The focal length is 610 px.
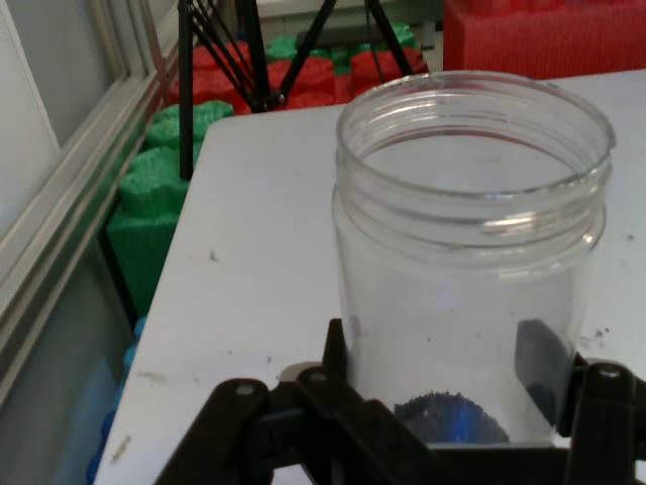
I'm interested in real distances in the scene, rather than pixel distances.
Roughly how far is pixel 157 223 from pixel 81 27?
1.172ft

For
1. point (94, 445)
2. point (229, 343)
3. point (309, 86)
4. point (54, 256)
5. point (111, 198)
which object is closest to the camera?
point (229, 343)

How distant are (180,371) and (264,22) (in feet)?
3.191

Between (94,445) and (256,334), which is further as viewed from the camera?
(94,445)

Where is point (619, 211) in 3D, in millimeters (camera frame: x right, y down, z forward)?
(232, -24, 484)

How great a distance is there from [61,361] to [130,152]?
278mm

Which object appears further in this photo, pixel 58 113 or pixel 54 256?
pixel 58 113

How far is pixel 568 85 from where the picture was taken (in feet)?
2.300

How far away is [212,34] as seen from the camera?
72.2 cm

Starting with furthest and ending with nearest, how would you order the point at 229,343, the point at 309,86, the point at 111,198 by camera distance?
1. the point at 309,86
2. the point at 111,198
3. the point at 229,343

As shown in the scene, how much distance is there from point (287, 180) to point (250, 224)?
0.080 meters

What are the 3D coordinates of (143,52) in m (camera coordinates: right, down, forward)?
(-0.283, -0.302, 0.973)

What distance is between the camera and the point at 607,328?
38.0 cm

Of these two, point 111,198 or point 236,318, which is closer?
point 236,318

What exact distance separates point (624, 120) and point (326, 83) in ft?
1.563

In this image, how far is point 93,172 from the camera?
0.684 meters

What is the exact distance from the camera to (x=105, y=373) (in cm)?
84.6

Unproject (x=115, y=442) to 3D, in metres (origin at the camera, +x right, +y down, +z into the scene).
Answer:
(-0.117, 0.112, 0.346)

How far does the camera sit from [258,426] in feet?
0.433

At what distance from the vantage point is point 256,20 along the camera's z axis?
814 millimetres

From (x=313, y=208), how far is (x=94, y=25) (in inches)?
23.26

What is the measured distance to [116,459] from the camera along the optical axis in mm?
337

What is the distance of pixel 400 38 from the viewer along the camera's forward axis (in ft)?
3.574
